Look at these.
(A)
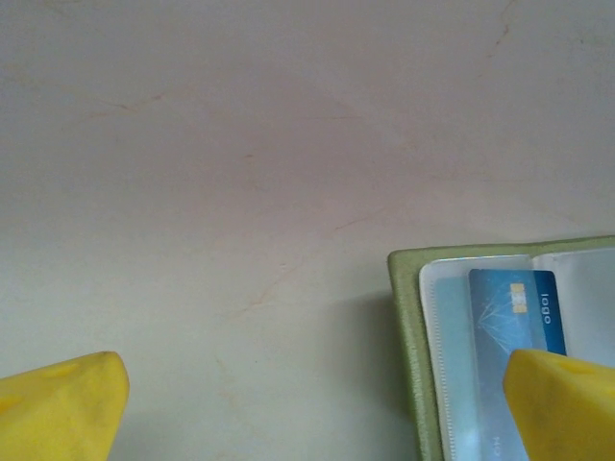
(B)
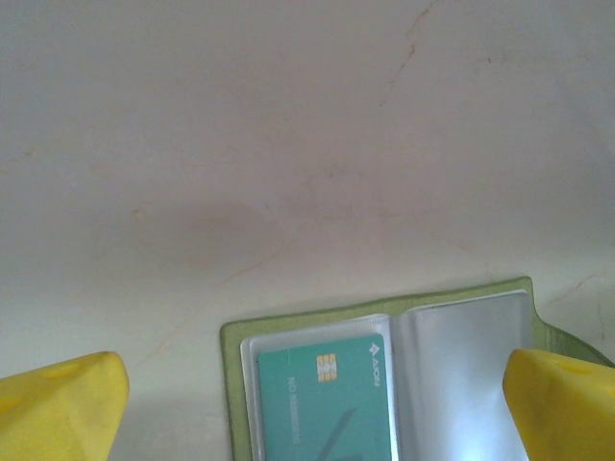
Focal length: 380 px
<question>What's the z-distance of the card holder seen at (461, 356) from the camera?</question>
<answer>The depth is 0.179 m.</answer>
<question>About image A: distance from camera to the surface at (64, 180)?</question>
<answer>Roughly 0.137 m.</answer>
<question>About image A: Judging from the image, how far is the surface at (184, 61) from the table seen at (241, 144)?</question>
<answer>It comes to 0.042 m.</answer>
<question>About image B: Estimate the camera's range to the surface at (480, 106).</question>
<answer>0.189 m, roughly.</answer>
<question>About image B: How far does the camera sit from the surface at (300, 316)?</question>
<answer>I'd say 0.166 m.</answer>
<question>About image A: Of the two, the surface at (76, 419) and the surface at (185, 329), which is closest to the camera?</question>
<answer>Should be the surface at (76, 419).</answer>
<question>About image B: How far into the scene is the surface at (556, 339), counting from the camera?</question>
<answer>It's about 0.200 m away.</answer>
